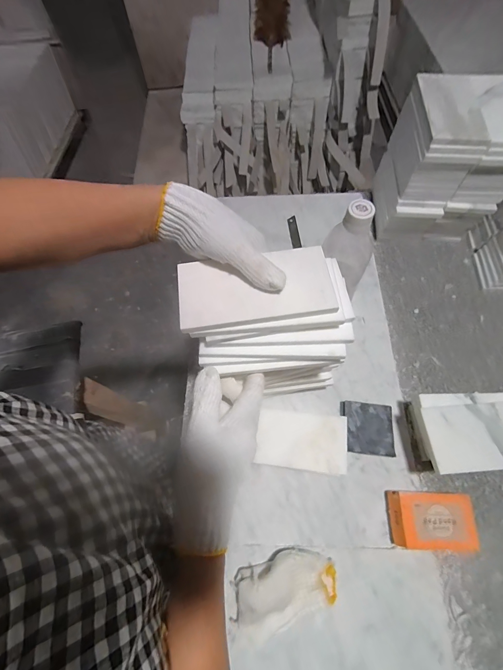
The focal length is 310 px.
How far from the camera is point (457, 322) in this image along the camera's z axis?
52.6cm

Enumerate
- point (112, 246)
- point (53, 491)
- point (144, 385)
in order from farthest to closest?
point (144, 385)
point (112, 246)
point (53, 491)

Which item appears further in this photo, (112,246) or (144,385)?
(144,385)

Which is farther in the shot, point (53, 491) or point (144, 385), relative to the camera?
point (144, 385)

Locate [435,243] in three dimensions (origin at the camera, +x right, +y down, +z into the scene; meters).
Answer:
(0.354, -0.177, 0.600)

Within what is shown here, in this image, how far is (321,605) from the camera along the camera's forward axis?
1.164 ft

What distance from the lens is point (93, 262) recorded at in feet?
5.344

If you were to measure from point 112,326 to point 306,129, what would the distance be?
4.165 ft

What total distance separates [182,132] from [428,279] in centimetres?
158.7

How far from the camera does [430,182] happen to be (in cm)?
48.1

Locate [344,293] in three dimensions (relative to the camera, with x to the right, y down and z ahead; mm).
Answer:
(97, -44, 327)

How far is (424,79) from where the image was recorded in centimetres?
46.7

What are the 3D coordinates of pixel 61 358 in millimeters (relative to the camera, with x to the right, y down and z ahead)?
(-411, 50, 675)

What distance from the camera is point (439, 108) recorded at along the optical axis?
17.46 inches

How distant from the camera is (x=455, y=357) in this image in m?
0.498

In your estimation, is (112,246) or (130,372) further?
(130,372)

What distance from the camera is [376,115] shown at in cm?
120.9

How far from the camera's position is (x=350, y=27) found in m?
1.143

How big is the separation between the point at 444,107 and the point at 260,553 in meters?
0.658

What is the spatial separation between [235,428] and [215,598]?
0.123 meters

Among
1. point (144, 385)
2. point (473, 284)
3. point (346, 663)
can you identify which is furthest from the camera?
point (144, 385)

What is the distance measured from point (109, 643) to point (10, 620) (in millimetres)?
52

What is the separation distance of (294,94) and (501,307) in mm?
1291
